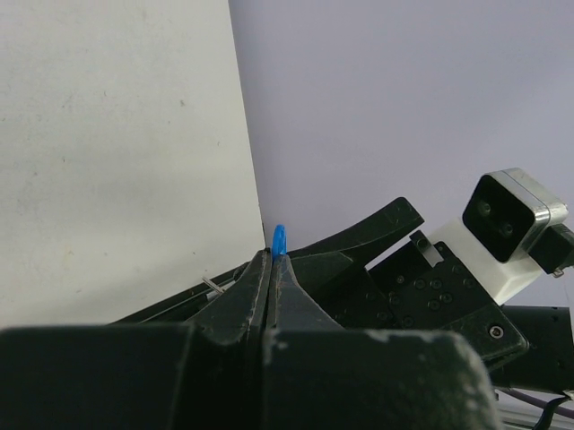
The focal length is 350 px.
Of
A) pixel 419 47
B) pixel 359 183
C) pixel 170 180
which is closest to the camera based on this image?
pixel 170 180

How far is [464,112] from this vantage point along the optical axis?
0.605 m

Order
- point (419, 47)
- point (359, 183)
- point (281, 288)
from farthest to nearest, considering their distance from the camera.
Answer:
point (359, 183), point (419, 47), point (281, 288)

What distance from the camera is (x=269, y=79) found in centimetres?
77.5

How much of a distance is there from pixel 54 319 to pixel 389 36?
2.267 feet

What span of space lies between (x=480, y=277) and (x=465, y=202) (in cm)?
47.3

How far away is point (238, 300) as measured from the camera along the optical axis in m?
0.092

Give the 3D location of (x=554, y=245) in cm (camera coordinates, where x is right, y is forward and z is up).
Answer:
(13.8, 17.9, -1.4)

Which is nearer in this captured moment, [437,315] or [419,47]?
[437,315]

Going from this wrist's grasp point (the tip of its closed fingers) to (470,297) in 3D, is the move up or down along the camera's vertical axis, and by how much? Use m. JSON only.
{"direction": "down", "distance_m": 0.026}

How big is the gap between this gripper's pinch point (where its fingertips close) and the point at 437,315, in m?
0.108

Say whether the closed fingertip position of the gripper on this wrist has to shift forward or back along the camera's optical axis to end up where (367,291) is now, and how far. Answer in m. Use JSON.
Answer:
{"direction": "forward", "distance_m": 0.078}

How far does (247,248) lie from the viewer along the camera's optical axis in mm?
741

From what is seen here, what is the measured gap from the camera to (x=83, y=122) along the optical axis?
0.461 metres

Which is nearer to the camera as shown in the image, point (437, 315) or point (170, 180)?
point (437, 315)

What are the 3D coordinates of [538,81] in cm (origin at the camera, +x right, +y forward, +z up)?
(39.9, 54.9, 21.8)

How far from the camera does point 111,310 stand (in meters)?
0.477

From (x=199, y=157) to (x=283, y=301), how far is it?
0.583 m

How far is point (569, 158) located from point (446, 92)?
21.7 centimetres

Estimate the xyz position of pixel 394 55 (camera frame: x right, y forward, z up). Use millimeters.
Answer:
(201, 644, 301)

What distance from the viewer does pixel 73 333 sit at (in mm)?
33

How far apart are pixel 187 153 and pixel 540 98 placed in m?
0.583

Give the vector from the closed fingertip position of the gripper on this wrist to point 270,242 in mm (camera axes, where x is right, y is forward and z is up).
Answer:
(-30, 681, -37)

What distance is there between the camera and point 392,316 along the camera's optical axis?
0.693 feet

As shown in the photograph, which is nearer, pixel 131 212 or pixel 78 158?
pixel 78 158

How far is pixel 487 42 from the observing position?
1.879 ft

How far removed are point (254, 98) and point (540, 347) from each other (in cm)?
71.8
